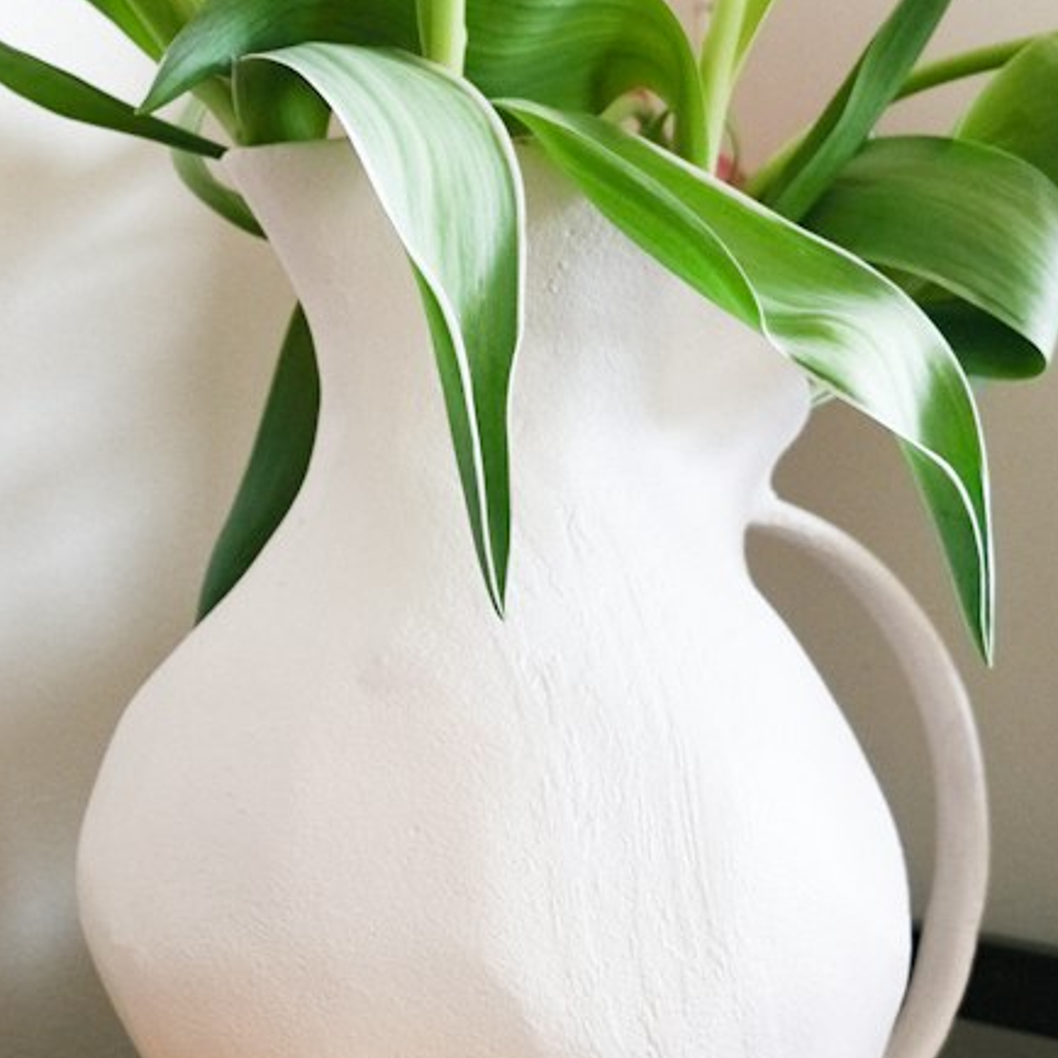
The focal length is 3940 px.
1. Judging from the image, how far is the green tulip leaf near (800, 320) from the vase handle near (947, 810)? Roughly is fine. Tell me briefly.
Just about 0.15 m.
